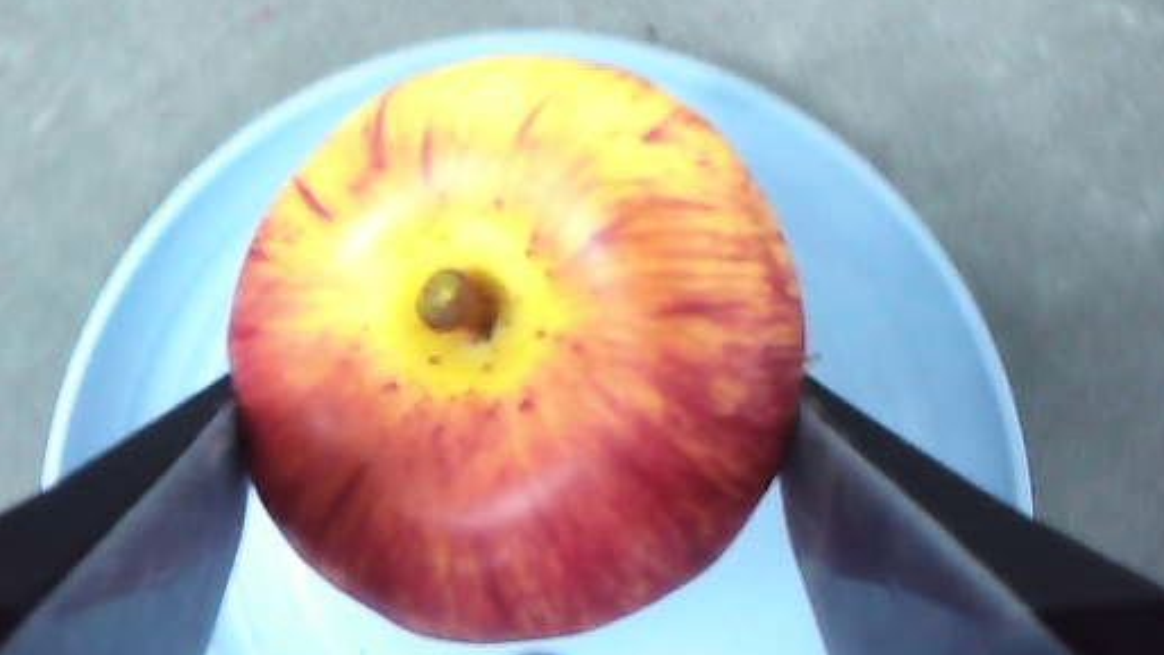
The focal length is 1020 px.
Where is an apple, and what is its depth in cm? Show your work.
Location: (517, 322)
Opposite edges: (466, 61), (569, 630)
Span in pixels = sqrt((569 - 466)**2 + (630 - 61)**2) = 578 px
Real span ~ 6.7 cm
Distance = focal length * real span / span in pixels = 1020 * 6.7 / 578 = 11.8 cm
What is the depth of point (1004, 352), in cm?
23.7
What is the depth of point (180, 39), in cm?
24.7
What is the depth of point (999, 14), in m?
0.250
